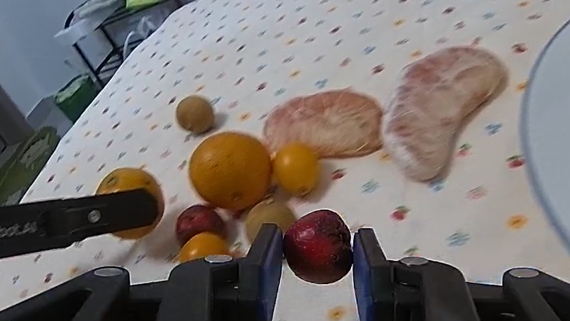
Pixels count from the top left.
the small orange fruit at (x=228, y=165) aperture needed = 4.2 centimeters
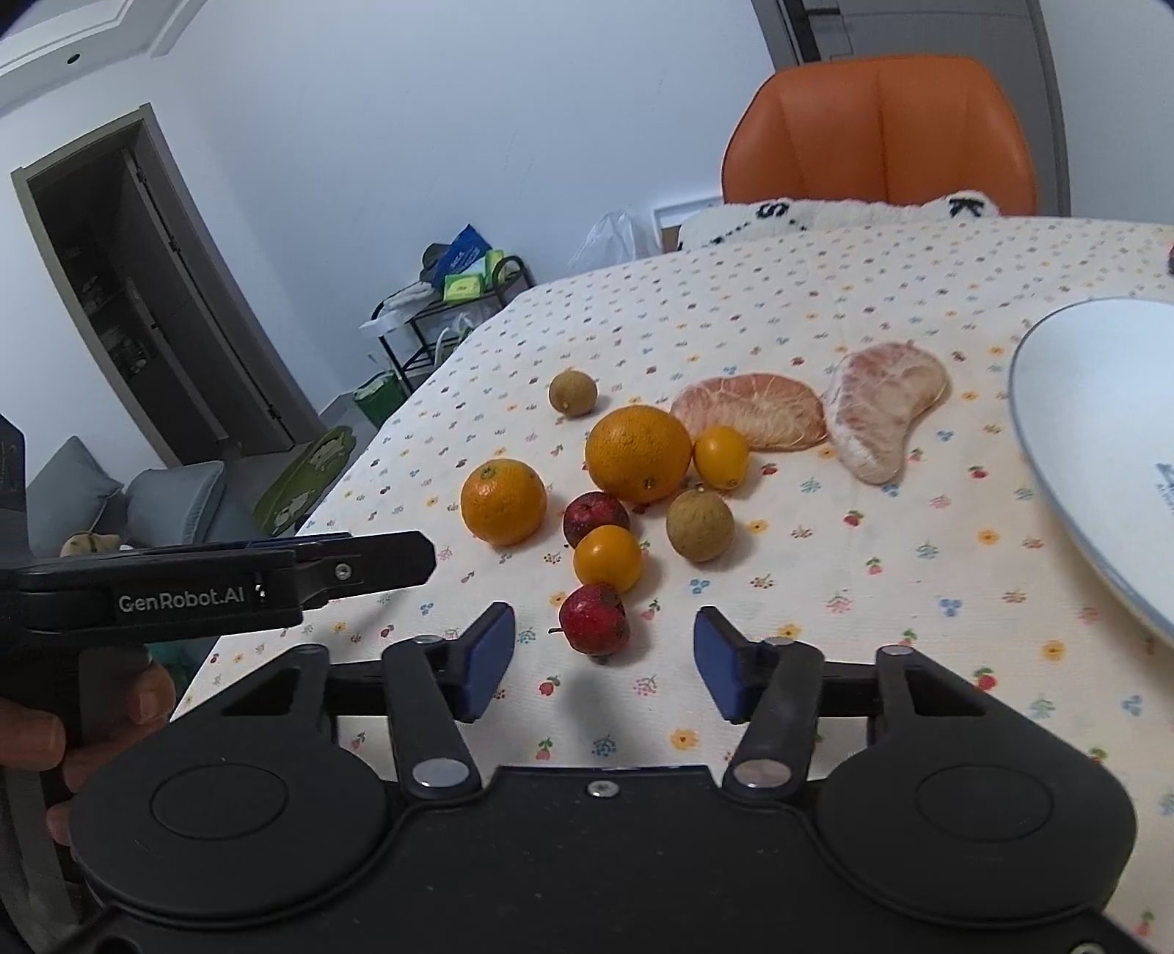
the big orange at (x=637, y=452) aperture needed = 4.2 centimeters
